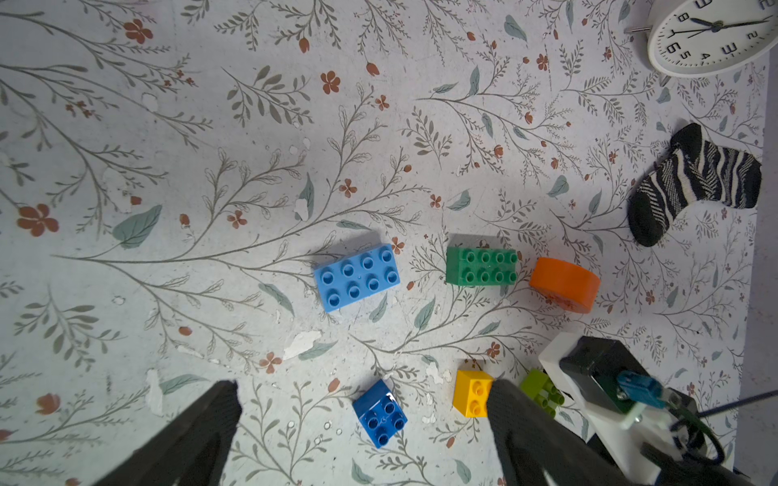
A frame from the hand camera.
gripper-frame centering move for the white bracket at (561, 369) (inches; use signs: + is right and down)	(+5, +3)
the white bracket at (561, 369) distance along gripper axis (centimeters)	7
